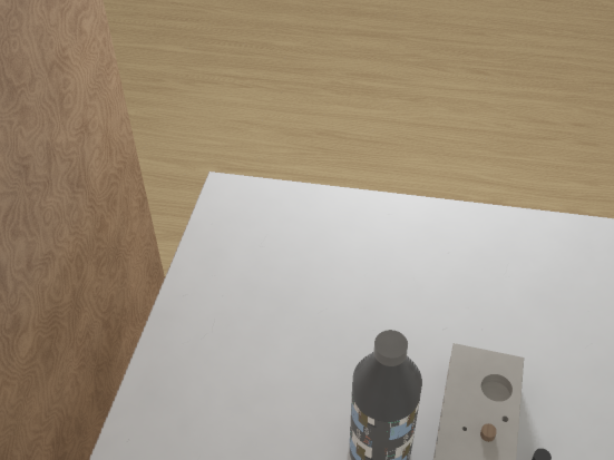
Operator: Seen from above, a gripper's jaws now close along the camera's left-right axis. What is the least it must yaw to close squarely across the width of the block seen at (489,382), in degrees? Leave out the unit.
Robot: 16
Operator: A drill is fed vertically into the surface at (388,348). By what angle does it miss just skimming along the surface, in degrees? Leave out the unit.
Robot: 90
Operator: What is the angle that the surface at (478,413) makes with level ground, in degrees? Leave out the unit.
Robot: 0
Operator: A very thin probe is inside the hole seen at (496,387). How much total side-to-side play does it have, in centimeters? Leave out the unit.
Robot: 3.4
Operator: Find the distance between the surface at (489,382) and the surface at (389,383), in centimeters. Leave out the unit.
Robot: 19.8
